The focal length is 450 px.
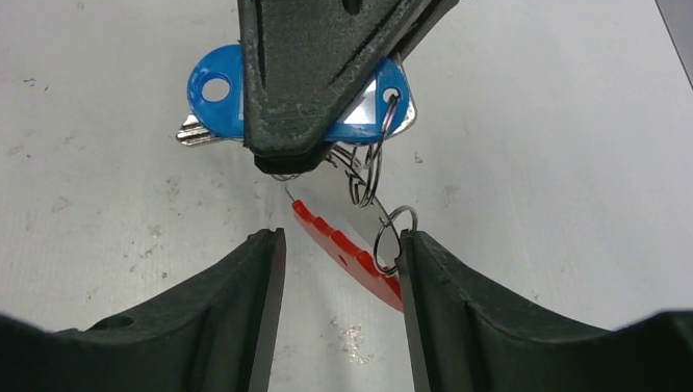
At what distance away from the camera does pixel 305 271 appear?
329 mm

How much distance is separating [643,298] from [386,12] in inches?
14.11

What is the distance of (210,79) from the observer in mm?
96

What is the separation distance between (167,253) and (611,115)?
15.59 inches

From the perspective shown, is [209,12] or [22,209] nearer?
[22,209]

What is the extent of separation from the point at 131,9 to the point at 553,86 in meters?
0.39

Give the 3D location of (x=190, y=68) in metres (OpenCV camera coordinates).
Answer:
(-0.132, -0.108, 0.380)

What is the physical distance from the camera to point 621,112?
408mm

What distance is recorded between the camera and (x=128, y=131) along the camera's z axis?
1.164 ft

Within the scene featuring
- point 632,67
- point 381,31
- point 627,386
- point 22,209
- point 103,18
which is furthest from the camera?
point 632,67

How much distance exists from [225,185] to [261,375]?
0.794ft

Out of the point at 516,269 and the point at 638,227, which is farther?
the point at 638,227

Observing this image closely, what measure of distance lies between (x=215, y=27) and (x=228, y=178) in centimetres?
14.6

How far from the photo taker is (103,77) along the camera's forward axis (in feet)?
1.21

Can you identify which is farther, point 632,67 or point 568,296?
point 632,67

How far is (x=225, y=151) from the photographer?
35.6 centimetres

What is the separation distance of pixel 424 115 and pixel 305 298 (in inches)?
7.16

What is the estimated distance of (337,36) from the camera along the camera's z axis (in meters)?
0.09

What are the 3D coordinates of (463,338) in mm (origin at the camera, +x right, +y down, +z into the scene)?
(20, 24, 75)

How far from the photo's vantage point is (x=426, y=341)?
110 mm

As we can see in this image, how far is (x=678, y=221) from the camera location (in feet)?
1.23

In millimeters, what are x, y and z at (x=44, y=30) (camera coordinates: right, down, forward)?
(-258, -141, 380)

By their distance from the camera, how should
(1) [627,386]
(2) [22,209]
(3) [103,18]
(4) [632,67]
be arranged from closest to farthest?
(1) [627,386]
(2) [22,209]
(3) [103,18]
(4) [632,67]
